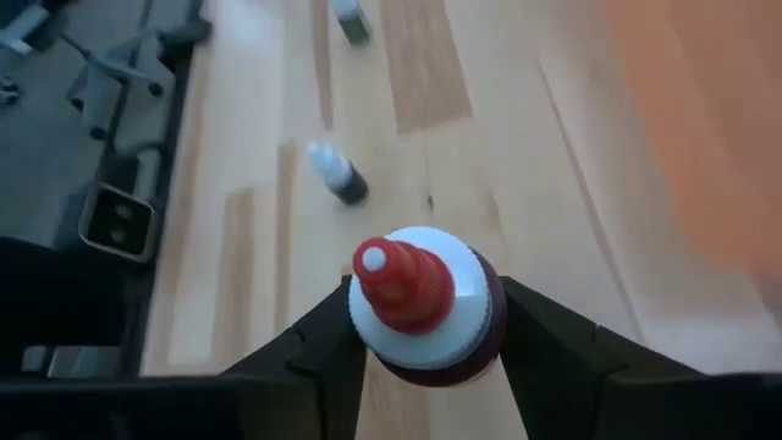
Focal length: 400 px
[request] How far are the tips of the gripper jaws from the red-tipped bottle at (422, 292)?
[reply] about 3.8 centimetres
